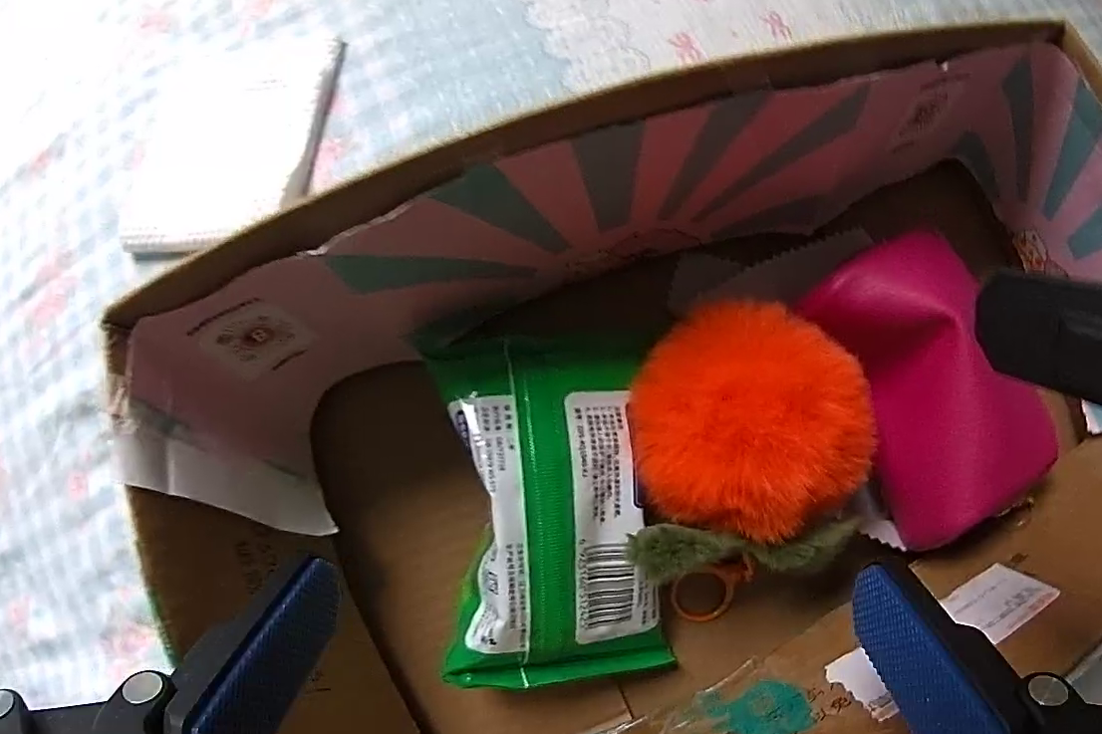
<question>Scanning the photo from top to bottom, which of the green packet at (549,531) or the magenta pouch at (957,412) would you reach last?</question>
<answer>The green packet</answer>
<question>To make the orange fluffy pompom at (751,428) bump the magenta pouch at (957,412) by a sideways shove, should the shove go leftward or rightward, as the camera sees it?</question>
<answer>Rightward</answer>
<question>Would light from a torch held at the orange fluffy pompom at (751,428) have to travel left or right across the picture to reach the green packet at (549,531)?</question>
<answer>Left</answer>
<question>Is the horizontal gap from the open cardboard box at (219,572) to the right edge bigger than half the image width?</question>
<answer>Yes</answer>
